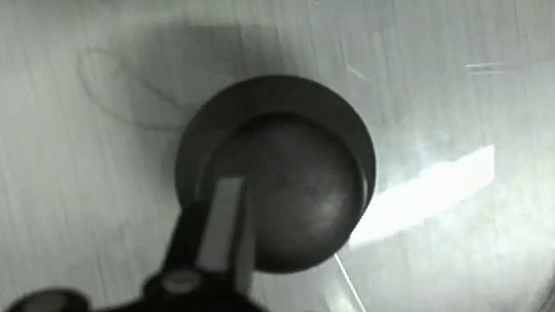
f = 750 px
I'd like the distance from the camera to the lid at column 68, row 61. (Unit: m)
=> Roughly 0.244 m.
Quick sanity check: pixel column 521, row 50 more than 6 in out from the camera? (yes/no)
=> Yes.
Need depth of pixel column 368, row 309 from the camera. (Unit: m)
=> Roughly 0.272 m.
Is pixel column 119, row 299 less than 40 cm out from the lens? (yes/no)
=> Yes.
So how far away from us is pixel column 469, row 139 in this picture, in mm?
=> Roughly 259 mm.
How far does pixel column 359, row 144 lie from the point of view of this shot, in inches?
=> Roughly 8.7 in.
